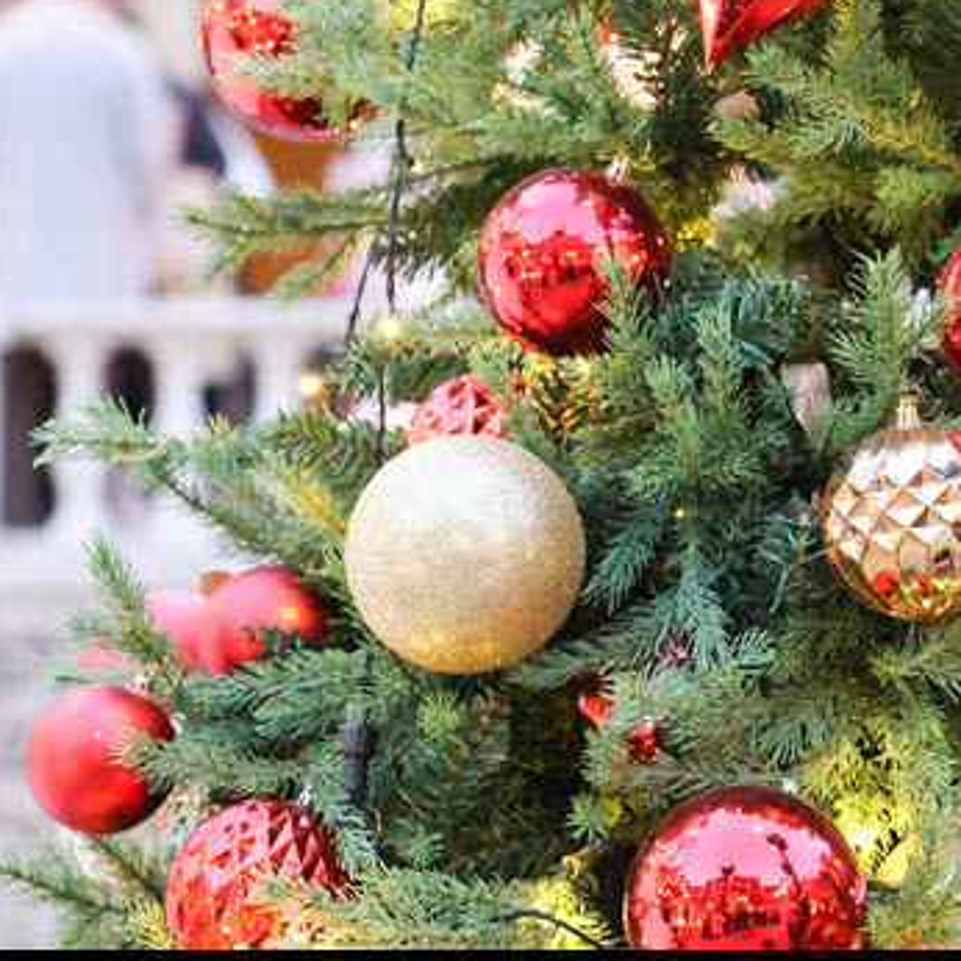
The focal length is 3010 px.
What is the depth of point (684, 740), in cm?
124.2
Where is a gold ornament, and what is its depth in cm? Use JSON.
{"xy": [465, 554], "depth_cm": 124.2}
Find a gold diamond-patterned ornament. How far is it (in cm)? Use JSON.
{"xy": [917, 520], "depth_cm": 120.2}
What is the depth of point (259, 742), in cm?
137.5
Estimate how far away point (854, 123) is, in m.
1.28
